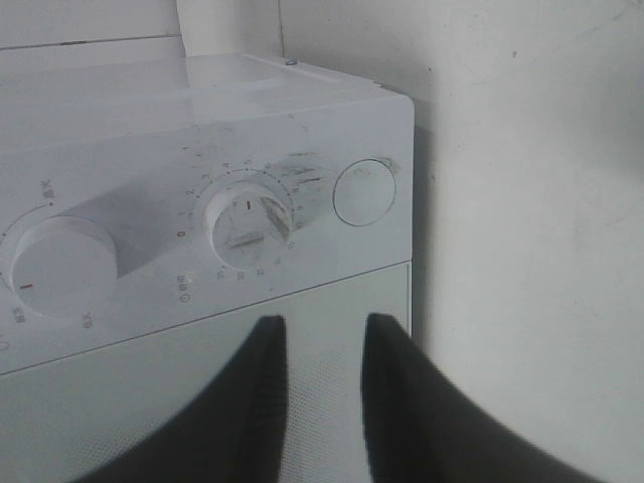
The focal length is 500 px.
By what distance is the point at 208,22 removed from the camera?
711 millimetres

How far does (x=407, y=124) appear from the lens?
0.25 meters

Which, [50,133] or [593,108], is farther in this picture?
[50,133]

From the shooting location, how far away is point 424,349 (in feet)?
1.07

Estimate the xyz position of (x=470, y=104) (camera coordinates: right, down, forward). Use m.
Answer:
(0.070, -0.055, 0.237)

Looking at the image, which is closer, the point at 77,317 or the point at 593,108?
the point at 593,108

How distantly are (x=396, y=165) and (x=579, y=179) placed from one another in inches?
3.50

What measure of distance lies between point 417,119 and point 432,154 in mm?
22

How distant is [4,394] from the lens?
0.22 metres

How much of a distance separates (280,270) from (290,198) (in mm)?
38

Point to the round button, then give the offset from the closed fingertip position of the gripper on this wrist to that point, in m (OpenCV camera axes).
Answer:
(363, 191), offset (0.021, -0.047, 0.133)

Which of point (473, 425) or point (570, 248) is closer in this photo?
point (473, 425)

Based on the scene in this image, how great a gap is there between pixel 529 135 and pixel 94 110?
200 millimetres

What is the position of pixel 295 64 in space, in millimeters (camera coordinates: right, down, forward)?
(-20, -118, 378)

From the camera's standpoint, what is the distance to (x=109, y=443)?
24.7cm

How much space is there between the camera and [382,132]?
0.808 feet

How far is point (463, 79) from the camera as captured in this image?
0.24 m

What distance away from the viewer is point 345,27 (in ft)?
1.12
